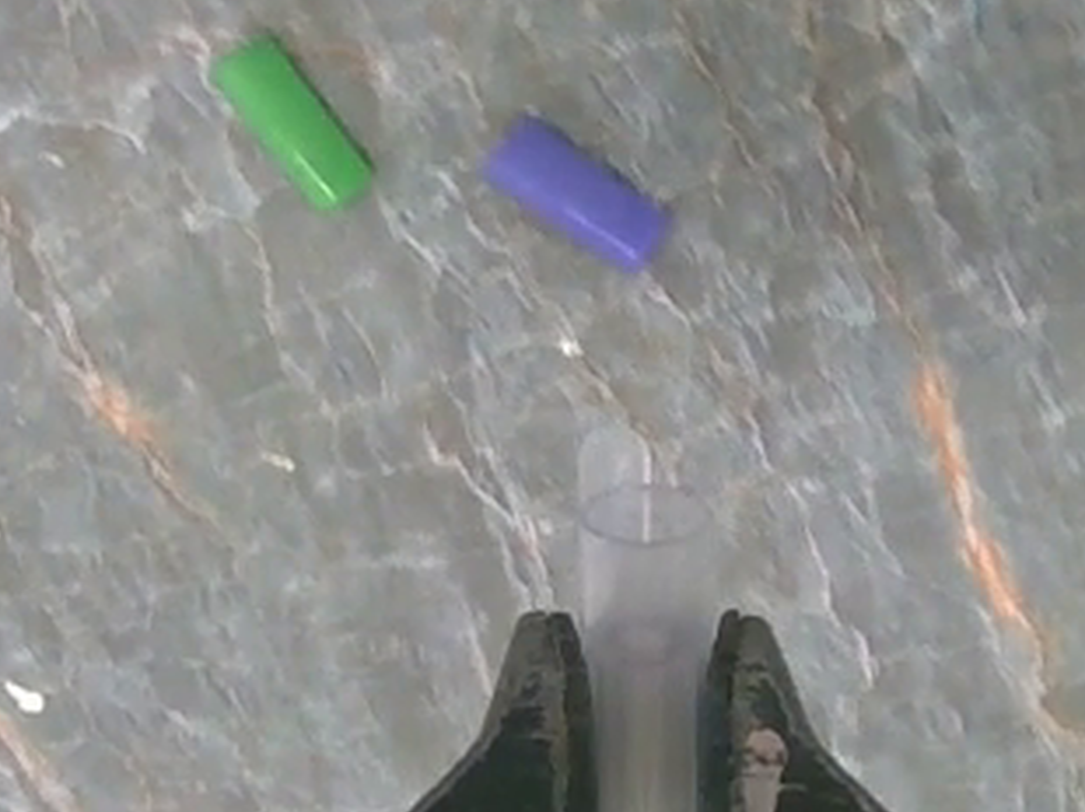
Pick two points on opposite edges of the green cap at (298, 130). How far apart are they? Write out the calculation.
True span ≈ 3.1 cm
Endpoints: (236, 50), (351, 199)
Span in the image = sqrt((351 - 236)^2 + (199 - 50)^2) = 188 px
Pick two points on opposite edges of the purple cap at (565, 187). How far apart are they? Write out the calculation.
True span ≈ 3.0 cm
Endpoints: (503, 142), (653, 250)
Span in the image = sqrt((653 - 503)^2 + (250 - 142)^2) = 185 px
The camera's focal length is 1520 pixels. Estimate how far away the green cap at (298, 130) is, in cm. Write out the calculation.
Distance from the camera = focal length * true span / span in the image = 1520 * 3.1 / 188 = 25.1 cm
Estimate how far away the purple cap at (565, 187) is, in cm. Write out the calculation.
Distance from the camera = focal length * true span / span in the image = 1520 * 3.0 / 185 = 24.6 cm
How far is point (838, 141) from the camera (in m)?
0.240
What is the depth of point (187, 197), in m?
0.281
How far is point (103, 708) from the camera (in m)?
0.358
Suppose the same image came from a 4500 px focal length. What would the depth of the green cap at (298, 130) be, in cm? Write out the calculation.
Distance from the camera = focal length * true span / span in the image = 4500 * 3.1 / 188 = 74.2 cm
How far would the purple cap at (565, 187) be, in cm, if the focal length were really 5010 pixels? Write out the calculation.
Distance from the camera = focal length * true span / span in the image = 5010 * 3.0 / 185 = 81.2 cm
